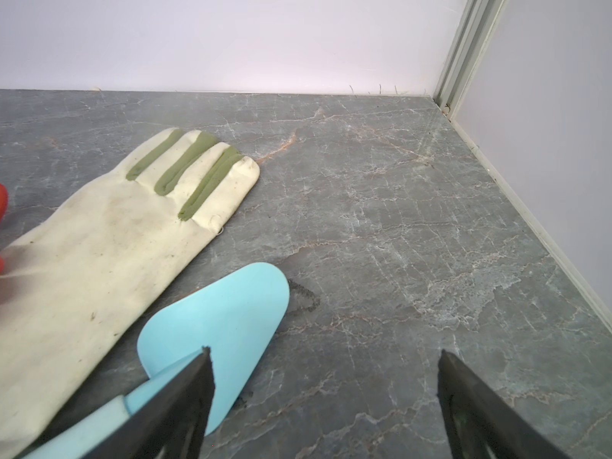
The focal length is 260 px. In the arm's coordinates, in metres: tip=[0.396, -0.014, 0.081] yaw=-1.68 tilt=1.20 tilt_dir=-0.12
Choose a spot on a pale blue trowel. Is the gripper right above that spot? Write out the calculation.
Pale blue trowel: pixel (227, 318)
Where the gripper would land: (316, 404)
Gap right in the image ≈ -0.054 m
Gap up in the image ≈ 0.037 m
Image right, in the arm's axes = (cos(yaw), sin(yaw)) = (cos(-1.68), sin(-1.68)) = (-0.109, -0.994)
Image up, in the arm's axes = (-sin(yaw), cos(yaw)) = (0.994, -0.109)
Move = gap right * image right + gap up * image up = -0.054 * (-0.109, -0.994) + 0.037 * (0.994, -0.109) = (0.043, 0.050) m
Target = tip + move = (0.396, -0.014) + (0.043, 0.050) = (0.439, 0.036) m
Length of the move = sqrt(0.043^2 + 0.050^2) = 0.066 m
Lined up (within 0.02 m)? 0.066 >= 0.02, so no
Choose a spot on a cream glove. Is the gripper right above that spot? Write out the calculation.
Cream glove: pixel (90, 268)
Where the gripper would land: (316, 404)
Gap right in the image ≈ -0.156 m
Gap up in the image ≈ 0.070 m
Image right, in the arm's axes = (cos(yaw), sin(yaw)) = (cos(-1.68), sin(-1.68)) = (-0.109, -0.994)
Image up, in the arm's axes = (-sin(yaw), cos(yaw)) = (0.994, -0.109)
Move = gap right * image right + gap up * image up = -0.156 * (-0.109, -0.994) + 0.070 * (0.994, -0.109) = (0.087, 0.147) m
Target = tip + move = (0.396, -0.014) + (0.087, 0.147) = (0.483, 0.133) m
Length of the move = sqrt(0.087^2 + 0.147^2) = 0.171 m
Lined up (within 0.02 m)? 0.171 >= 0.02, so no
